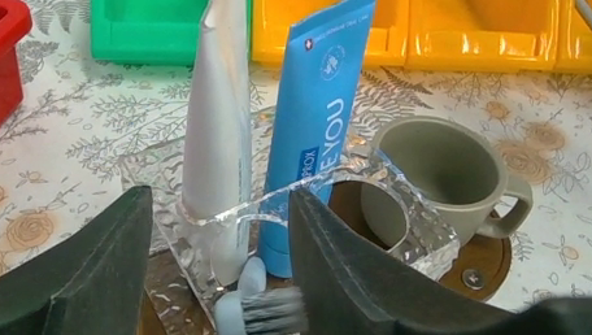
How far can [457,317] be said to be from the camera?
0.234 feet

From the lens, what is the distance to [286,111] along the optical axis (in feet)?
0.675

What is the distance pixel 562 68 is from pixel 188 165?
0.371m

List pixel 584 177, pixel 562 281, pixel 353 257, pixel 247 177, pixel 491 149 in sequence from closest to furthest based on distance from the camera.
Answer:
pixel 353 257, pixel 247 177, pixel 491 149, pixel 562 281, pixel 584 177

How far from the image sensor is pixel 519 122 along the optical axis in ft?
1.468

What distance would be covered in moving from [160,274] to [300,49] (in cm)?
14.7

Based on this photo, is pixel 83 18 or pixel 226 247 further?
pixel 83 18

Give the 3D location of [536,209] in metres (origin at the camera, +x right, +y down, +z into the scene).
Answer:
(0.155, 0.027, 0.386)

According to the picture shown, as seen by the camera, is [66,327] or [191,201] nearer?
[66,327]

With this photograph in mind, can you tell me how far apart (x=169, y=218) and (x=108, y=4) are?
10.50 inches

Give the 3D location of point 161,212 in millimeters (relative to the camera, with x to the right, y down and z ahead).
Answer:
(-52, 17, 210)

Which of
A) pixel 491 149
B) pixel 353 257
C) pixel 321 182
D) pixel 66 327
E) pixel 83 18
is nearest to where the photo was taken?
pixel 66 327

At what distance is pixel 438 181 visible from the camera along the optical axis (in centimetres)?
32.7

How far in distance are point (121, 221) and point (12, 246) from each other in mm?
237

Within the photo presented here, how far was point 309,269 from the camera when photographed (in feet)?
0.399

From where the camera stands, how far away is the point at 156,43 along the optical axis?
0.405 meters

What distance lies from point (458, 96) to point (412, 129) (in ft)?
0.552

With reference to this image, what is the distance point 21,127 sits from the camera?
0.375 metres

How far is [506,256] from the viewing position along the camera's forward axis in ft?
1.050

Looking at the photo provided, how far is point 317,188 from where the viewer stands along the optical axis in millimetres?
230

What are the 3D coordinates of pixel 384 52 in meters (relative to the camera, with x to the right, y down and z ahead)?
(0.067, -0.089, 0.434)

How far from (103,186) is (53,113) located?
8.4 centimetres
